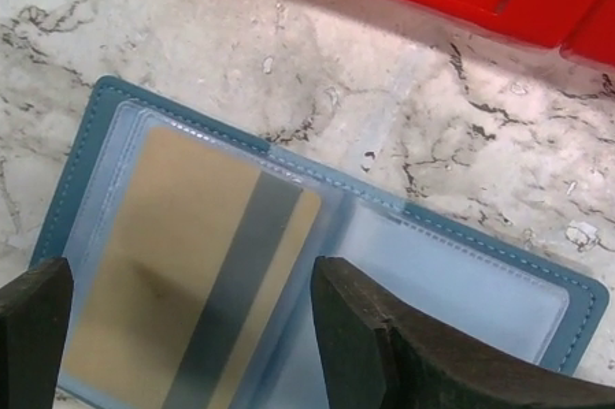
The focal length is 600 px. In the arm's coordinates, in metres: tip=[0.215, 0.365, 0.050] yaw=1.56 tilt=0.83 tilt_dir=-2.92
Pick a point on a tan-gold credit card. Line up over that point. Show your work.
Tan-gold credit card: at (212, 219)
Going straight down, the gripper lands at: (217, 253)
Gap right in the image ≈ -0.001 m
Gap up in the image ≈ 0.010 m
Image right, in the arm's axes = (cos(yaw), sin(yaw)) = (cos(1.56), sin(1.56)) = (0.011, 1.000)
Image up, in the arm's axes = (-sin(yaw), cos(yaw)) = (-1.000, 0.011)
Move = gap right × image right + gap up × image up = -0.001 × (0.011, 1.000) + 0.010 × (-1.000, 0.011) = (-0.010, -0.001) m
Goal = tip + move = (0.215, 0.365) + (-0.010, -0.001) = (0.205, 0.364) m
Distance to move = √((-0.010)² + (-0.001)²) = 0.010 m
Lined up before moving (within 0.02 m)? 0.010 < 0.02, so yes
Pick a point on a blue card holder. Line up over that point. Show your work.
Blue card holder: at (499, 292)
Going straight down, the gripper lands at: (217, 253)
Gap right in the image ≈ 0.078 m
Gap up in the image ≈ -0.010 m
Image right, in the arm's axes = (cos(yaw), sin(yaw)) = (cos(1.56), sin(1.56)) = (0.011, 1.000)
Image up, in the arm's axes = (-sin(yaw), cos(yaw)) = (-1.000, 0.011)
Move = gap right × image right + gap up × image up = 0.078 × (0.011, 1.000) + (-0.010) × (-1.000, 0.011) = (0.011, 0.078) m
Goal = tip + move = (0.215, 0.365) + (0.011, 0.078) = (0.226, 0.443) m
Distance to move = √(0.011² + 0.078²) = 0.079 m
Lined up before moving (within 0.02 m)? 0.079 ≥ 0.02, so no
